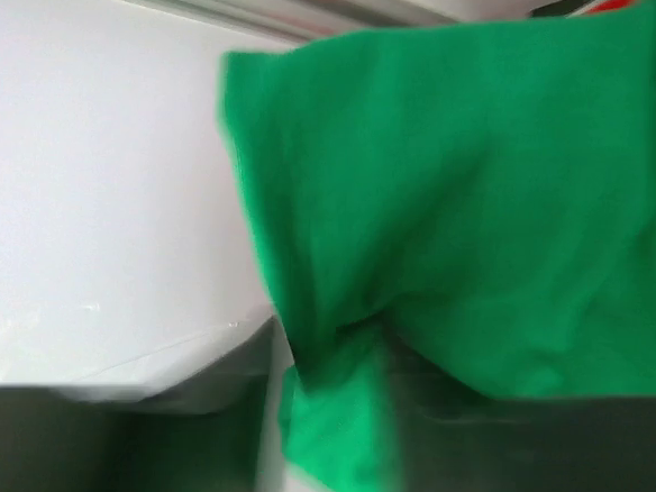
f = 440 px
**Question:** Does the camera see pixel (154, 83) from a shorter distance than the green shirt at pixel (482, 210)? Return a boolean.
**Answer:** false

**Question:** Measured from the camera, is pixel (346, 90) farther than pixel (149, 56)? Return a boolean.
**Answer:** false

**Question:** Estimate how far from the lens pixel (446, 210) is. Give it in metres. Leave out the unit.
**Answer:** 0.140

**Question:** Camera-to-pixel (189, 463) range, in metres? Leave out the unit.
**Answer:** 0.070

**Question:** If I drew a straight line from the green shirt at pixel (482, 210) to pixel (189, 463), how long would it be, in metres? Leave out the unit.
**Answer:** 0.113

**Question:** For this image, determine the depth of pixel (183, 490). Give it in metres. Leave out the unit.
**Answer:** 0.069

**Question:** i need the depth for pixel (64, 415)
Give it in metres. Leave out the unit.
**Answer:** 0.041

